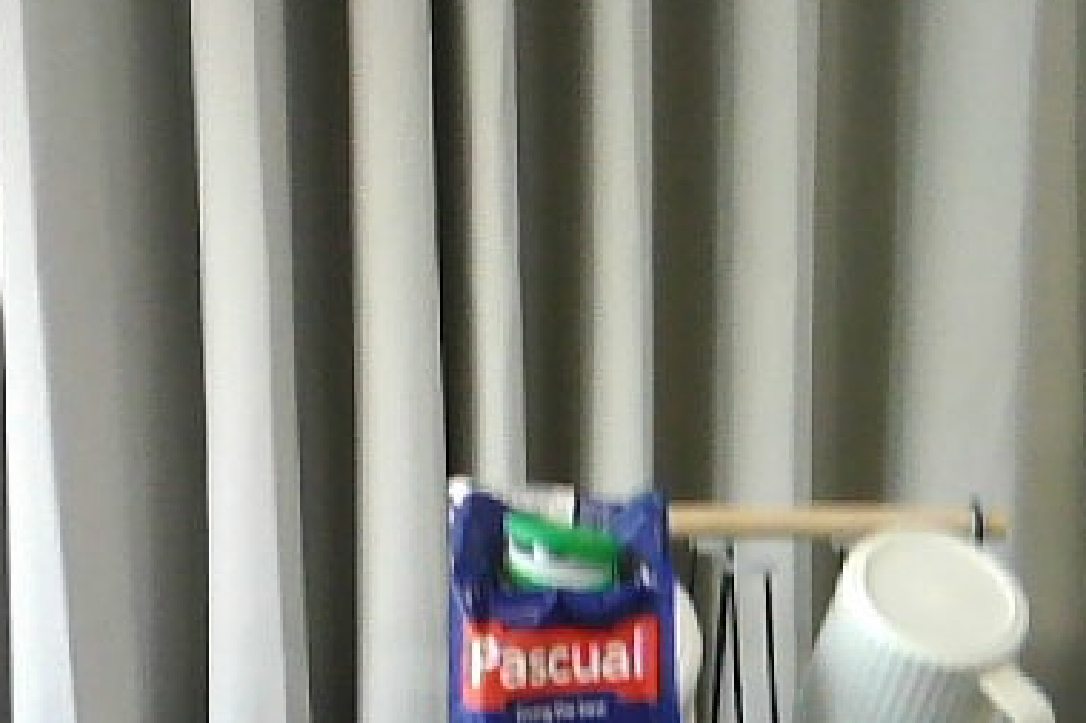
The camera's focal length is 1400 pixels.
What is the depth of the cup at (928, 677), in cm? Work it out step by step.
Actual size: about 9.9 cm
Edge pixels: (816, 640), (1052, 719)
Size in pixels = sqrt((1052 - 816)^2 + (719 - 640)^2) = 249 px
Depth = focal length * actual size / size in pixels = 1400 * 9.9 / 249 = 55.7 cm
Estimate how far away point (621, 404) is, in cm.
75.1
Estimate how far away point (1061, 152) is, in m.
0.761
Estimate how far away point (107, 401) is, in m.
0.766
